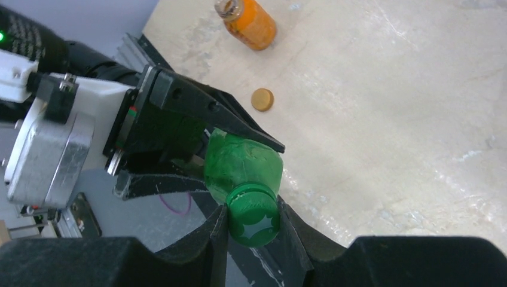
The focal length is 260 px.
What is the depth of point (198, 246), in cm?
7.9
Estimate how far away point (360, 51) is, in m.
0.388
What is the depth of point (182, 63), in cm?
57.1
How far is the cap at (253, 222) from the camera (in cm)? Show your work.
True span ≈ 3.3 cm
Endpoints: (251, 184), (255, 246)
Apparent span = √((255 - 251)² + (246 - 184)²) = 62 px
Distance = focal length × true span / apparent span = 260 × 3.3 / 62 = 13.8 cm
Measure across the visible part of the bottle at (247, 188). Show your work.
True span ≈ 5.6 cm
Endpoints: (206, 186), (278, 190)
Apparent span = √((278 - 206)² + (190 - 186)²) = 72 px
